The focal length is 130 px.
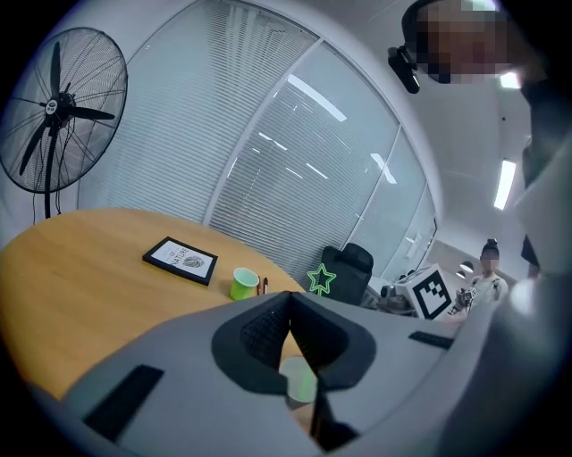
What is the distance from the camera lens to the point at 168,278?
270 millimetres

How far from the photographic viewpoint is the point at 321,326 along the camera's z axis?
67 millimetres

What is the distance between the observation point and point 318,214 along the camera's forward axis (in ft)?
3.192

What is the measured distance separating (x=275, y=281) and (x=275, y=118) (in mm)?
884

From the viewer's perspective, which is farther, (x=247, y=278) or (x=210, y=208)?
(x=210, y=208)

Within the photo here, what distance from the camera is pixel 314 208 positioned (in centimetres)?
94.2

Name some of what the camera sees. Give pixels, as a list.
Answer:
- star [321,279]

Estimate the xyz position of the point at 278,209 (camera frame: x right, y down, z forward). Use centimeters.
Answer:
(-5.8, -12.2, 86.4)

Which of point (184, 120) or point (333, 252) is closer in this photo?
point (184, 120)

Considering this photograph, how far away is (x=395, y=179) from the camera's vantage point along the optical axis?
1134 millimetres

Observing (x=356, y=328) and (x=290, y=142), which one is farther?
(x=290, y=142)

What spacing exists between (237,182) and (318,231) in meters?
0.673

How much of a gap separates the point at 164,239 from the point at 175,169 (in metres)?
0.459

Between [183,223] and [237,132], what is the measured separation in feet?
1.829

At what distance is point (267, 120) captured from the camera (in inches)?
25.89

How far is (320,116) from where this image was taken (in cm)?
73.2

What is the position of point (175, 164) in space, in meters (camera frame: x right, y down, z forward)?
(-0.608, -0.346, 0.570)

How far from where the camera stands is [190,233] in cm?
52.0
